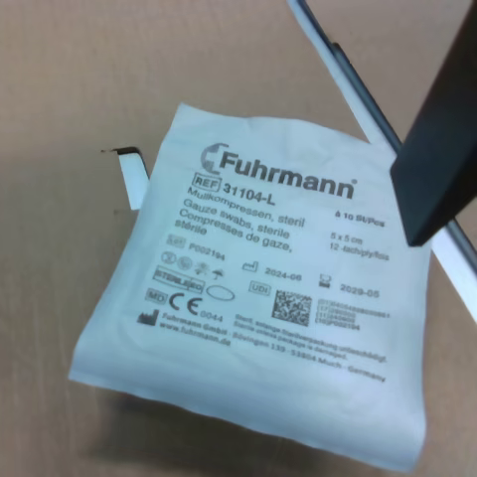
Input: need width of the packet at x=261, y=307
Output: 7.2 cm.
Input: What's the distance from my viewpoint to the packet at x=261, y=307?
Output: 14.1 cm.
